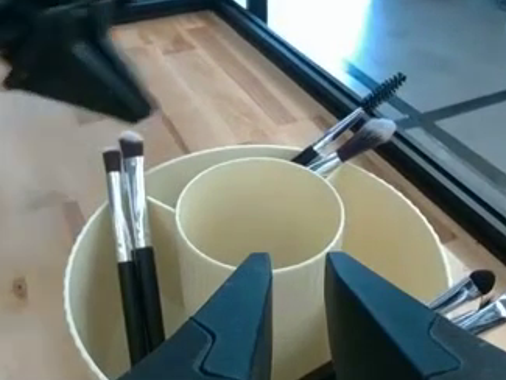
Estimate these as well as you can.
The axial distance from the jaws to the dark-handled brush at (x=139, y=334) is 6.6 cm.
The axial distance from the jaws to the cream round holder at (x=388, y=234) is 11.3 cm.
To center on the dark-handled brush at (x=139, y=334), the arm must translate left.
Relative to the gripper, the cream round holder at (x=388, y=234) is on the right.
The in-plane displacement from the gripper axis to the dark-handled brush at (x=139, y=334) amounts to 5.6 cm left and 6.3 cm down.
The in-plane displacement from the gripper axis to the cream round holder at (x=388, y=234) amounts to 4.8 cm right and 4.4 cm down.
